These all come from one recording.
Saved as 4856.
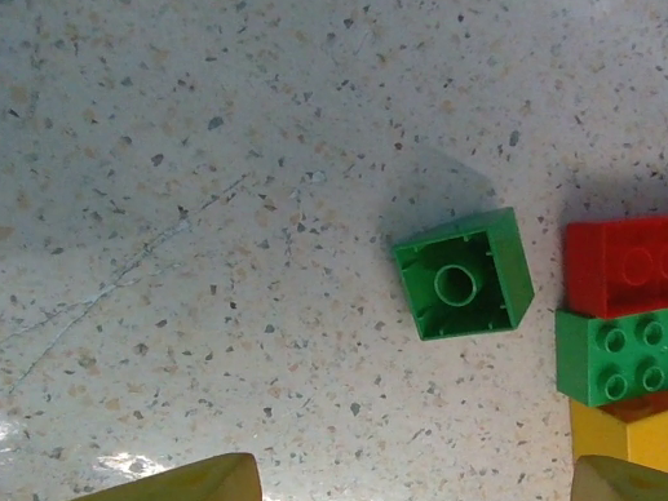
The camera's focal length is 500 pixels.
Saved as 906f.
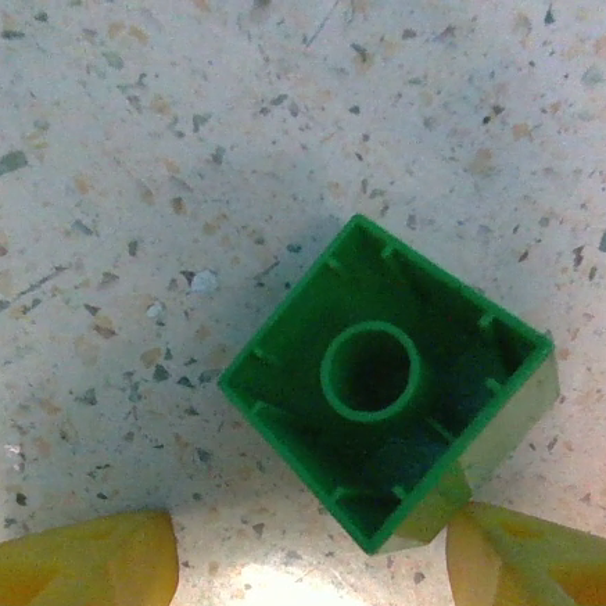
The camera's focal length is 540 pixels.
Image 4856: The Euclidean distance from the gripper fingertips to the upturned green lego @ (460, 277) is 79 millimetres.
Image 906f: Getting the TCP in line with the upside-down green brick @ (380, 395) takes 12 millimetres right and 24 millimetres up.
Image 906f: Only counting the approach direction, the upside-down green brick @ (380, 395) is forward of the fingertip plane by 6 millimetres.
